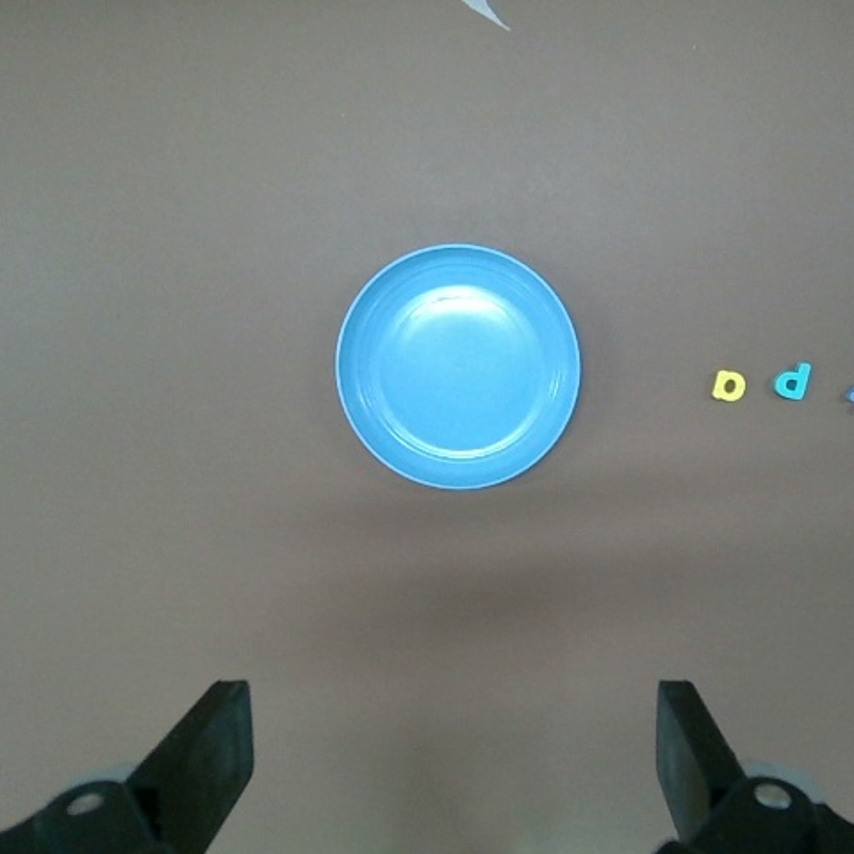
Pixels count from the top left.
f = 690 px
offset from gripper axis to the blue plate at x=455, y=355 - Left: 2.7 cm, then up: 9.2 cm
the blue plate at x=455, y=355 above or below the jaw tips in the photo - Above
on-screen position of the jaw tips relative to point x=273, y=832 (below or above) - Above
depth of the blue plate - 57.1 cm
